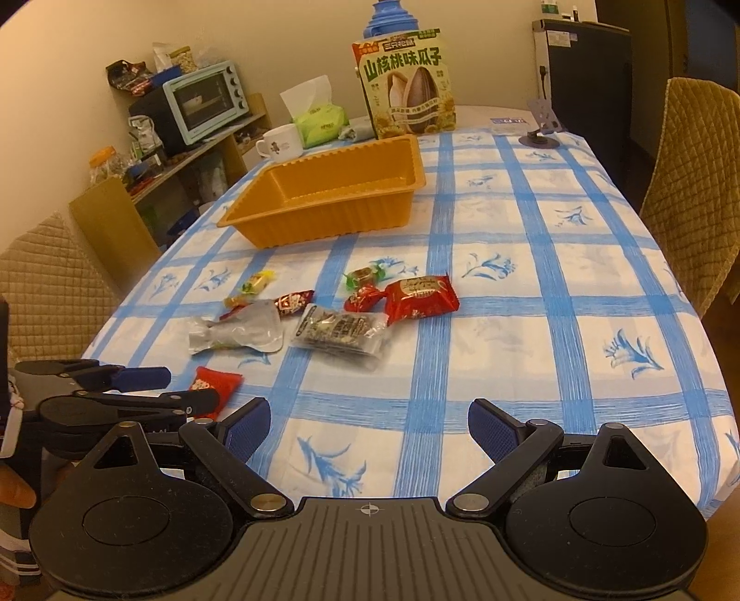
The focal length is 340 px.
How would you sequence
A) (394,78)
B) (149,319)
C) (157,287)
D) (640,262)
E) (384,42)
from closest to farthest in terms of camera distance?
(640,262)
(149,319)
(157,287)
(384,42)
(394,78)

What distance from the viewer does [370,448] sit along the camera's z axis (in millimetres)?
237

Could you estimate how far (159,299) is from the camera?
1.484 ft

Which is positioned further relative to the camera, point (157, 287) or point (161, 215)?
point (161, 215)

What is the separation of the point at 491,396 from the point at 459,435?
0.130 feet

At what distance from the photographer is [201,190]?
4.515ft

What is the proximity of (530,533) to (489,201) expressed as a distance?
0.462 m

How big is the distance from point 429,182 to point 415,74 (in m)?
0.313

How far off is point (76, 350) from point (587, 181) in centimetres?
136.2

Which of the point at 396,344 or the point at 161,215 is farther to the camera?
the point at 161,215

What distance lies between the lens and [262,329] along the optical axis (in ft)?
1.093

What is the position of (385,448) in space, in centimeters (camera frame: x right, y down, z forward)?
(1.2, 9.1, 23.5)

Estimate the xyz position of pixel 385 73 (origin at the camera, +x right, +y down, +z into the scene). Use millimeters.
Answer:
(34, -511, 585)

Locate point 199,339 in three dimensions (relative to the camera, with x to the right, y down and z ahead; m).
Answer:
(-0.183, 0.021, 0.342)

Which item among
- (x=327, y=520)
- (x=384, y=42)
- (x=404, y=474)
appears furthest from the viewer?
(x=384, y=42)

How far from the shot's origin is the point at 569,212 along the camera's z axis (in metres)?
0.390

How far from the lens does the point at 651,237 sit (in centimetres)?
32.8

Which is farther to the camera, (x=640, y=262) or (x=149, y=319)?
(x=149, y=319)

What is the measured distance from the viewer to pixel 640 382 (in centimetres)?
21.3

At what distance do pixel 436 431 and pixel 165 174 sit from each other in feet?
3.787

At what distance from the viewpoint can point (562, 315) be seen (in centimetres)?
28.0

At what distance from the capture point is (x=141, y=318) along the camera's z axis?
1.418ft

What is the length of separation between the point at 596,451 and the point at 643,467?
0.045 ft
